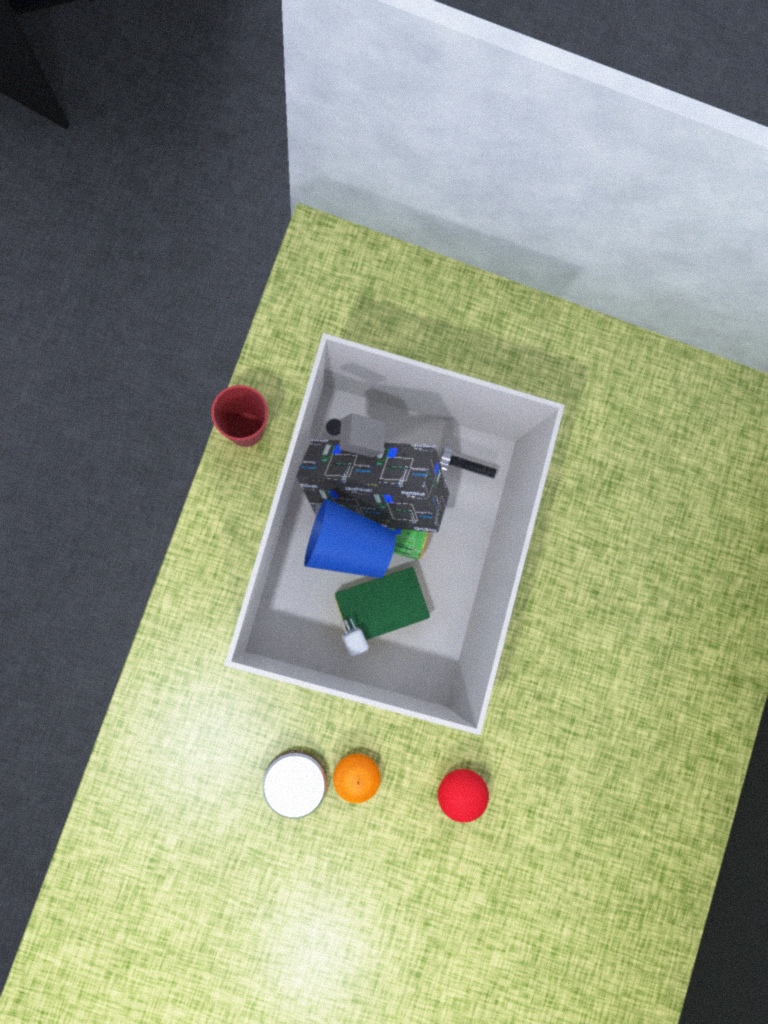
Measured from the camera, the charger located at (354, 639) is 1.117m away.
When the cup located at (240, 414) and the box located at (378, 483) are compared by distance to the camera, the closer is the box.
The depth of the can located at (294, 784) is 1.134m.
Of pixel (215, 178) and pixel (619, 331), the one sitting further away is pixel (215, 178).
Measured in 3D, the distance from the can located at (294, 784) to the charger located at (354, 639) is 0.210m.
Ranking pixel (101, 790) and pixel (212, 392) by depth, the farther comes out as pixel (212, 392).
